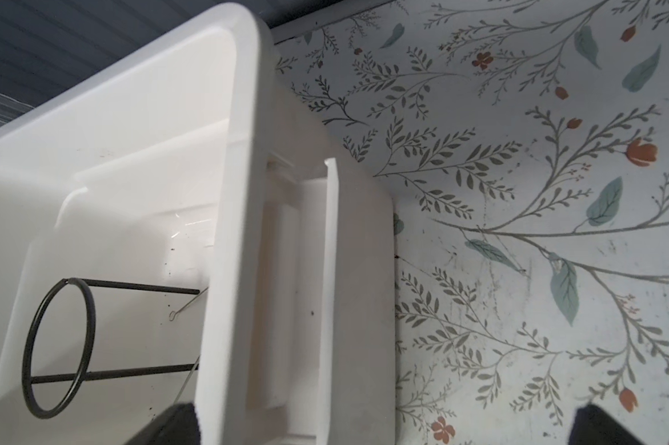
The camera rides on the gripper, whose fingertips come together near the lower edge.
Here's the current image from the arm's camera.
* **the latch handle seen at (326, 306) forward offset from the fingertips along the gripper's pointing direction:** 5.0 cm.
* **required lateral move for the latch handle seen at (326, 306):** Left.
